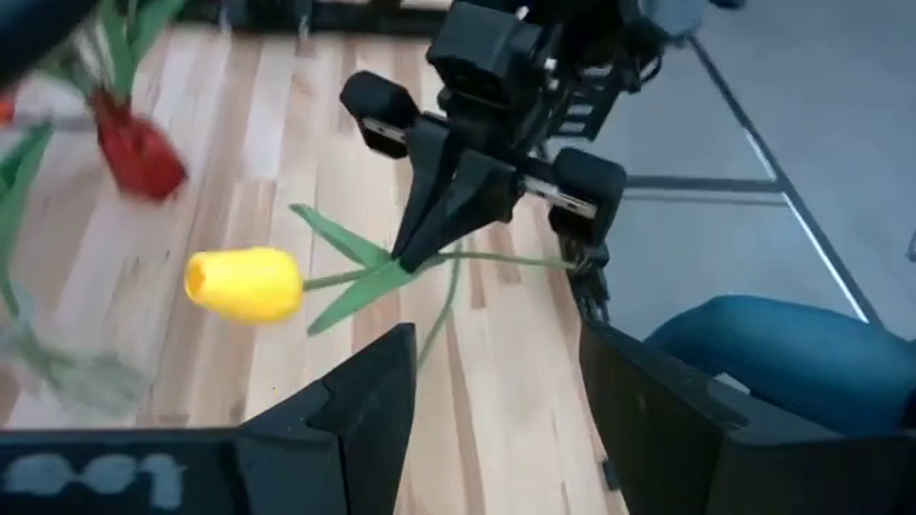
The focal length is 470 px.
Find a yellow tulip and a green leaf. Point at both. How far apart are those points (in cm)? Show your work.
Yellow tulip: at (244, 283), depth ~ 18.5 cm
Green leaf: at (364, 252), depth ~ 27.6 cm
Gap across the image ~ 3.3 cm
Depth gap = 27.6 - 18.5 = 9.1 cm
Distance = sqrt(gap across the image**2 + depth gap**2) = sqrt(3.3**2 + 9.1**2) = 9.7 cm
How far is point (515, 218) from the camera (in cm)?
55.1
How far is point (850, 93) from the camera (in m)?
2.496
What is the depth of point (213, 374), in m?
0.401
